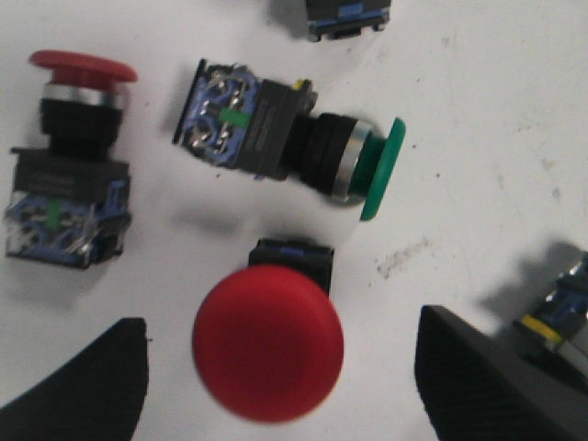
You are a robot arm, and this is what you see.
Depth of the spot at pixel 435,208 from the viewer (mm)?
About 178 millimeters.
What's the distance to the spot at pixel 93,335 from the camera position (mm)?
About 193 millimeters.
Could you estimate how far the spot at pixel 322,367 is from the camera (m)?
About 0.111 meters.
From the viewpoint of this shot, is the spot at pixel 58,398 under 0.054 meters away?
No.
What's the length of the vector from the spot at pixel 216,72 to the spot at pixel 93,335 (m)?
About 0.123 meters.
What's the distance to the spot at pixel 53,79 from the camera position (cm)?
About 16.3 centimeters.
